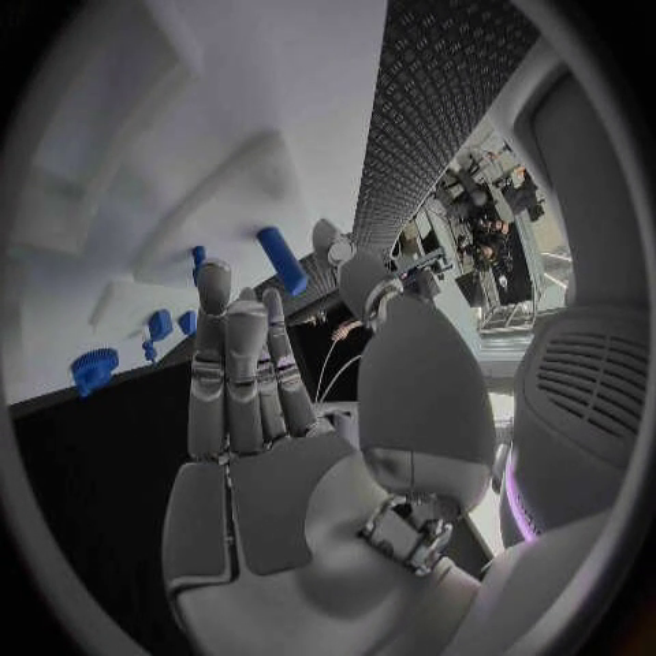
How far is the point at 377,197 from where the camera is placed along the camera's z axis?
0.576 ft

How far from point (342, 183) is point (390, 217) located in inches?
5.94

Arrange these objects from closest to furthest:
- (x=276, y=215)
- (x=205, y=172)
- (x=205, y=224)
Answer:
(x=205, y=172) < (x=205, y=224) < (x=276, y=215)

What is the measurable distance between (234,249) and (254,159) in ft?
0.22

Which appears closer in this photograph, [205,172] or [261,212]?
[205,172]

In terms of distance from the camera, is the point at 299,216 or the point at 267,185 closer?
the point at 267,185

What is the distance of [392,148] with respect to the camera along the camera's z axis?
109mm

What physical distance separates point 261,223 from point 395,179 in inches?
5.27

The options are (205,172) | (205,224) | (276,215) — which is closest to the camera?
(205,172)

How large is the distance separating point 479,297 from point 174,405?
11.394ft

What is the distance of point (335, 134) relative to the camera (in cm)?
7.9

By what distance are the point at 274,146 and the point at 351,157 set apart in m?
0.06

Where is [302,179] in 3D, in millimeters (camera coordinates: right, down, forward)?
(-14, -73, 100)

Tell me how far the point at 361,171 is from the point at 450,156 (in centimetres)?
12.0

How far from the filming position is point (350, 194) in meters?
0.14

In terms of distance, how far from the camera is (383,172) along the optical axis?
137 millimetres

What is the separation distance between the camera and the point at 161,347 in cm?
21.6

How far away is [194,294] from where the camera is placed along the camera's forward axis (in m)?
0.15

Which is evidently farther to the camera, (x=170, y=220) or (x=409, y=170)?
(x=409, y=170)

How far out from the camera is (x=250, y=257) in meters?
0.15

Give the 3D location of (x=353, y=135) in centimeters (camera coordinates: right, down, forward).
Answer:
(1.7, -8.9, 8.4)

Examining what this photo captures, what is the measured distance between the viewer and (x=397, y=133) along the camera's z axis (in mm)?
96

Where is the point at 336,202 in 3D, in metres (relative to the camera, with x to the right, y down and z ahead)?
(0.011, -0.086, 0.146)
